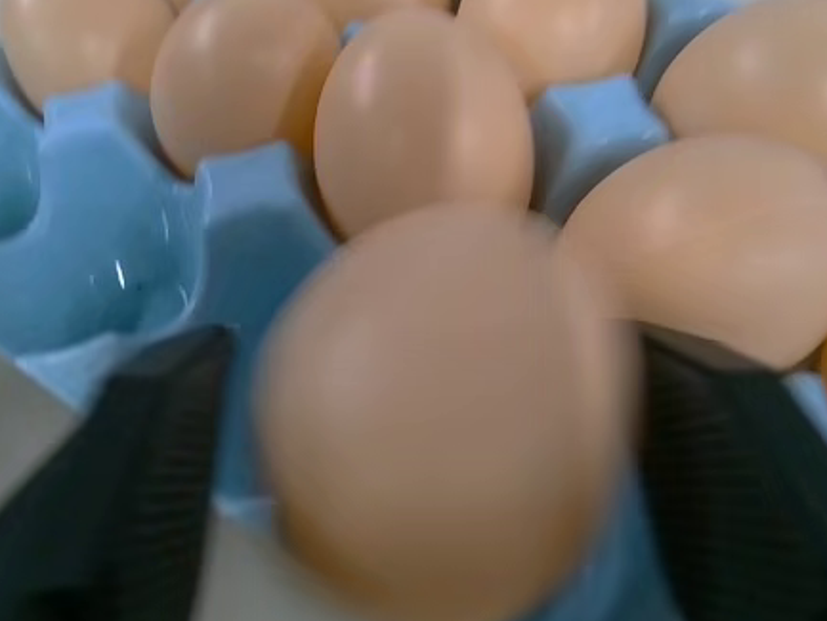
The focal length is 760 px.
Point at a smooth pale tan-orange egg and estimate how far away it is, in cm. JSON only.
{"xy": [445, 386], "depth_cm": 7.5}
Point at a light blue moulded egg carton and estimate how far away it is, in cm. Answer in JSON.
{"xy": [46, 234], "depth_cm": 14.9}
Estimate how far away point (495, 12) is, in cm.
15.6
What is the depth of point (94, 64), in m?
0.165
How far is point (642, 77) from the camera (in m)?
0.168
